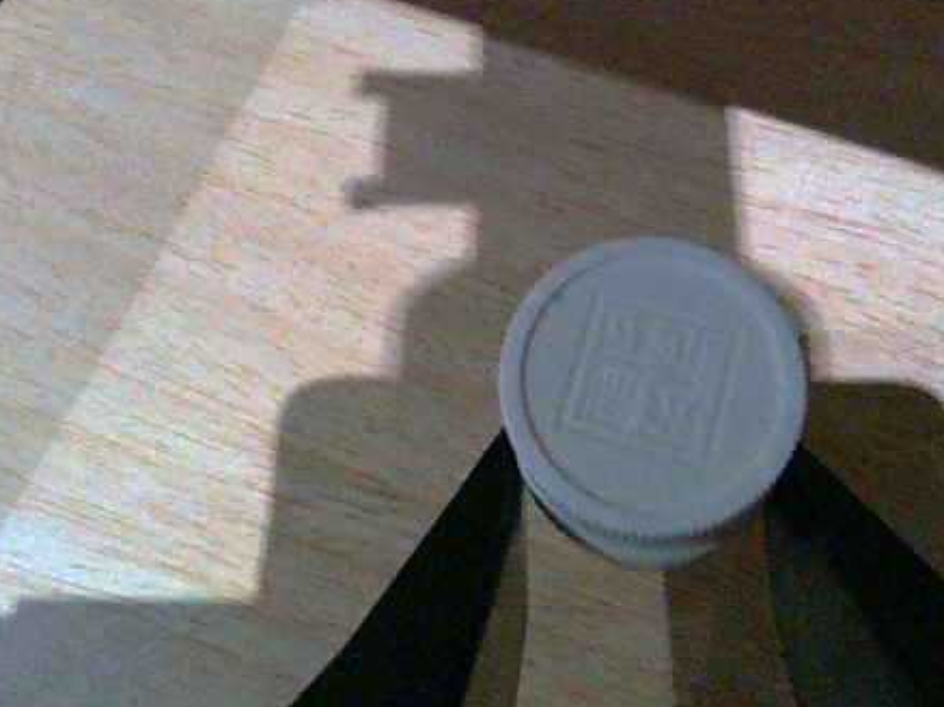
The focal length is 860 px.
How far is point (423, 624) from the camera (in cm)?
6.9
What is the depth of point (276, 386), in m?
0.14
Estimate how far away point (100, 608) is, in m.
0.12
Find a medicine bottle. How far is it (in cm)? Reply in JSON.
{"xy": [654, 397], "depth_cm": 8.0}
